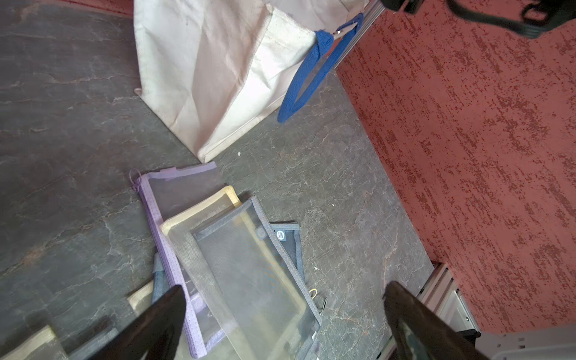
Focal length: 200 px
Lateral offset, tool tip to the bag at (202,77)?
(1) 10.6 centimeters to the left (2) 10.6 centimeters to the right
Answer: (1) 10.6 centimeters to the left
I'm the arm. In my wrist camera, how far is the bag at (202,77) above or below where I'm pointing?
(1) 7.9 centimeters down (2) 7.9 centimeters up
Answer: (2) 7.9 centimeters up
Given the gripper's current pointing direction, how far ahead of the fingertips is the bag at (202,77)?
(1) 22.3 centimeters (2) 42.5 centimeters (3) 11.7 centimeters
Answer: (1) 22.3 centimeters
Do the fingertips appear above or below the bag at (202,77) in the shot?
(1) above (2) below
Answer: (2) below
